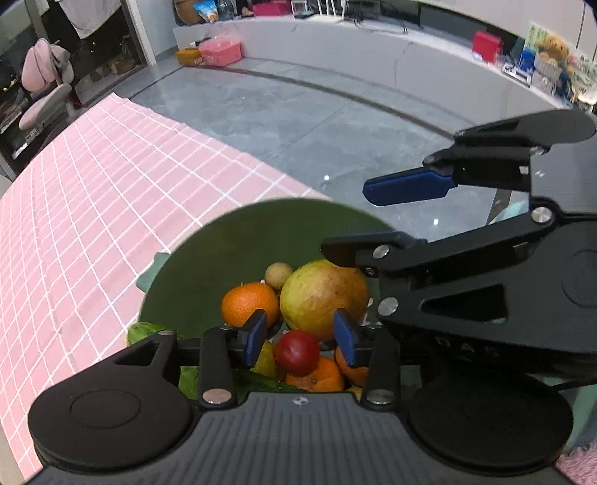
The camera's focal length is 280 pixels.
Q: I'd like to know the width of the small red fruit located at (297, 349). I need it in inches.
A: about 1.1 inches
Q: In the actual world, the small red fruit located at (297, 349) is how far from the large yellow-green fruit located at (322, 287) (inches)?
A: about 1.7 inches
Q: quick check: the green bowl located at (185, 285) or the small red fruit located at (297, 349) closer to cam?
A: the small red fruit
